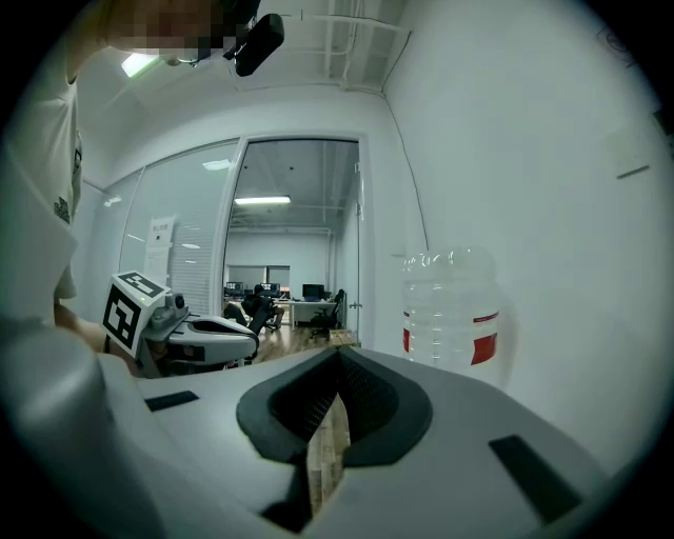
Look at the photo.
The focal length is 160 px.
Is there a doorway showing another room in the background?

Yes, there is

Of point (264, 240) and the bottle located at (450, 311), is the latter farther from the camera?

no

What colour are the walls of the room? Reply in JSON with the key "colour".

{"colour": "white"}

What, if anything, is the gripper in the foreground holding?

Nothing

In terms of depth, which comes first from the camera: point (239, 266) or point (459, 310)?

point (459, 310)

